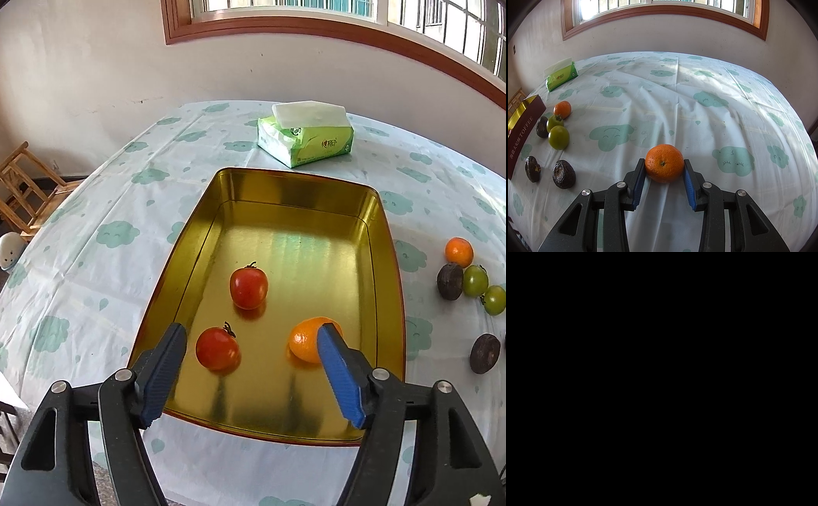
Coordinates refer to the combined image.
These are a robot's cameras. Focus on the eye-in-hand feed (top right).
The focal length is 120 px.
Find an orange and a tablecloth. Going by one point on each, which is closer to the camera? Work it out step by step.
Orange: pixel (664, 166), depth ≈ 10.1 cm
Tablecloth: pixel (702, 120), depth ≈ 17.3 cm
Depths: 10.1 < 17.3
Answer: orange
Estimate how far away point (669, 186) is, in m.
0.112
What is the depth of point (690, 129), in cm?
16.2
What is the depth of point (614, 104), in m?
0.196
